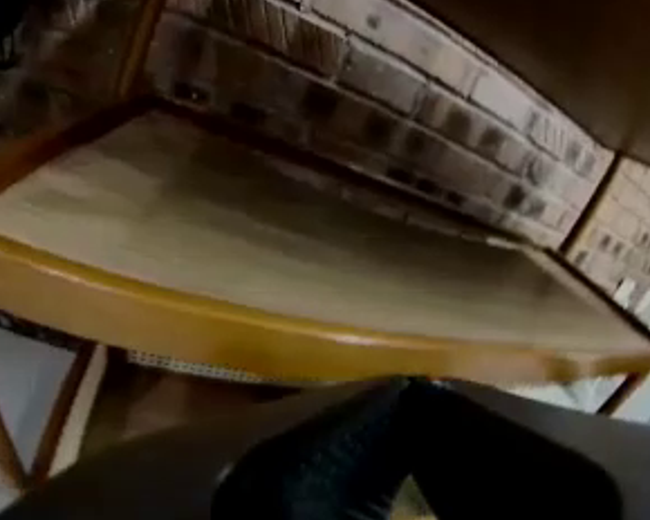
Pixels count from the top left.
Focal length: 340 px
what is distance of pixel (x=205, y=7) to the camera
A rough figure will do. 304 mm
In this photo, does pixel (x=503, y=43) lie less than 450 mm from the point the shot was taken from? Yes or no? yes
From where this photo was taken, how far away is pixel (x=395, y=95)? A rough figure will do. 384 mm
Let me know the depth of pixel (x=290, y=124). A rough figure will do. 389 mm
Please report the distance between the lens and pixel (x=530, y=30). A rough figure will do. 202 mm
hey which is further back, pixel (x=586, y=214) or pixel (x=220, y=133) pixel (x=586, y=214)
